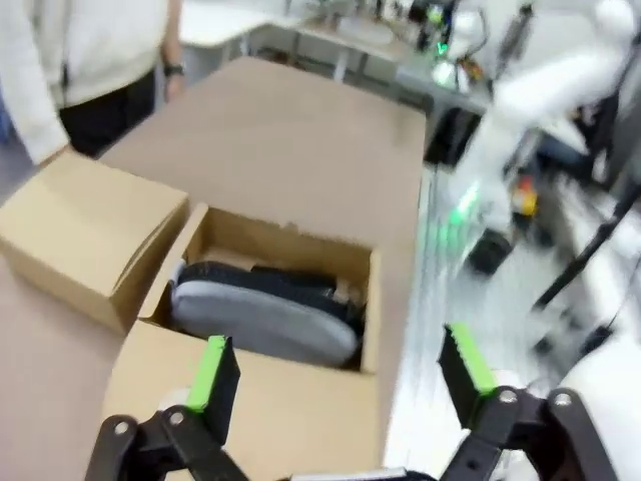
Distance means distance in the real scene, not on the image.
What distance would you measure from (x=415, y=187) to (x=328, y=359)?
18.04 inches

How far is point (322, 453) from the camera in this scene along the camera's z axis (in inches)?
10.88

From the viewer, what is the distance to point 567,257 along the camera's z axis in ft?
2.88

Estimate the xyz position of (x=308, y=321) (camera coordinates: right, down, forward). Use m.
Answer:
(-0.011, 0.075, 0.358)

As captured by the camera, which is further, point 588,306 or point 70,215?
point 588,306

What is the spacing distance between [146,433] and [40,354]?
0.39 m

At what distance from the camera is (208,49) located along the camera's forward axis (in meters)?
1.16

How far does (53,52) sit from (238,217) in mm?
523

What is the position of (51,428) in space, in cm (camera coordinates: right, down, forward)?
(-30.0, 20.4, 28.9)

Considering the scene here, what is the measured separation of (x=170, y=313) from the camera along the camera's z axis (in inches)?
14.18

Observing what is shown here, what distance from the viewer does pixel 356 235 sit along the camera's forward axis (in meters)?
0.59

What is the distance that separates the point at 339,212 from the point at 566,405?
54.8cm

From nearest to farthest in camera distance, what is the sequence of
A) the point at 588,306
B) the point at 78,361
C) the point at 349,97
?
the point at 78,361, the point at 588,306, the point at 349,97

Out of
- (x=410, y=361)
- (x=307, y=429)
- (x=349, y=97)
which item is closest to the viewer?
(x=307, y=429)

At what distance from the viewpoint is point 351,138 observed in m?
0.79

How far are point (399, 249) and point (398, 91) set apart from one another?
2586 millimetres

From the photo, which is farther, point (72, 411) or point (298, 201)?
point (298, 201)

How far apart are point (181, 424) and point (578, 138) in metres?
2.13

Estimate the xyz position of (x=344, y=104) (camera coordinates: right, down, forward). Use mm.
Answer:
(62, -370, 906)

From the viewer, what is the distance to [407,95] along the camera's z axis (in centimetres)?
281.3

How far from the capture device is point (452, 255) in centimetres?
81.4

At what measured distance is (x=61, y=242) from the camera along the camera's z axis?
0.35 metres

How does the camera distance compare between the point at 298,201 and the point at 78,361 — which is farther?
the point at 298,201
